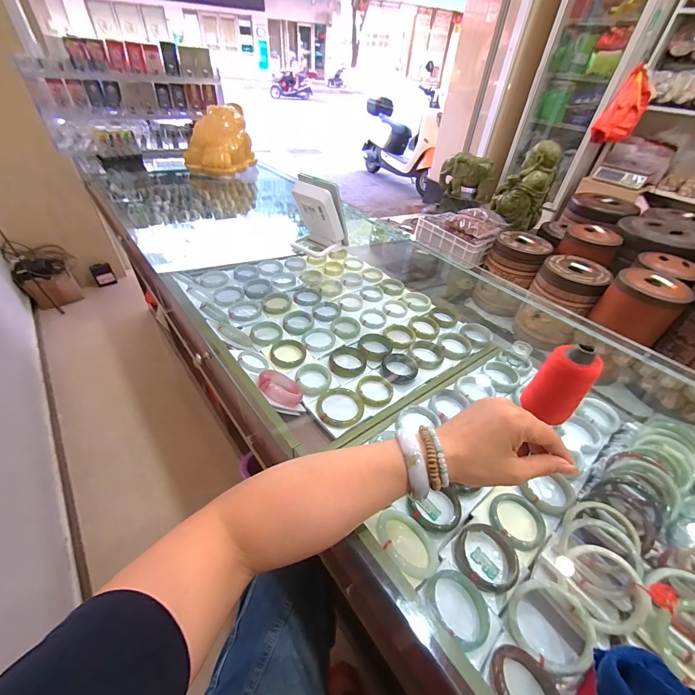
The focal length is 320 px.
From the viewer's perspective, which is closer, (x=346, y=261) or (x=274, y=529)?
(x=274, y=529)

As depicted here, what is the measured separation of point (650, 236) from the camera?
4.704ft

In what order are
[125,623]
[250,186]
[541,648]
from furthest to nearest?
[250,186] → [541,648] → [125,623]

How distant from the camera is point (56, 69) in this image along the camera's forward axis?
1.146 metres

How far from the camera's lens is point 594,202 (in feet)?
6.451

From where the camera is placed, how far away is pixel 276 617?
1.629 feet

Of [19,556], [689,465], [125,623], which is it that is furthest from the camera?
[19,556]

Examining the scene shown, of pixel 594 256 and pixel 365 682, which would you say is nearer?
pixel 365 682

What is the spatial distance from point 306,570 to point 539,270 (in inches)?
63.80

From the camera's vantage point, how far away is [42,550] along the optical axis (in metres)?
0.827

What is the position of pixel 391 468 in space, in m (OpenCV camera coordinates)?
(0.040, 0.110, 0.291)

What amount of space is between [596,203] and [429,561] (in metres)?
2.425

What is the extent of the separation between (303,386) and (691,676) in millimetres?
512

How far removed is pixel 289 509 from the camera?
284mm

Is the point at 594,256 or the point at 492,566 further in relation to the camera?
the point at 594,256

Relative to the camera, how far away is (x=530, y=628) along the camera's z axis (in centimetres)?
34.1

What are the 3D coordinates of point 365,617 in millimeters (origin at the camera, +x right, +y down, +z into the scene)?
(23, 330, 391)

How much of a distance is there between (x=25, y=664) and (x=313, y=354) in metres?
0.486

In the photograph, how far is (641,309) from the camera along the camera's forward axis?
4.141ft

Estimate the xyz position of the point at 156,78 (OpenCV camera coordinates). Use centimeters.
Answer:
(-75.3, -105.7, 126.0)

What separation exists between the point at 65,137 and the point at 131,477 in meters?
1.407

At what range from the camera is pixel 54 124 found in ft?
4.040

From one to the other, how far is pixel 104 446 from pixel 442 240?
198.7cm
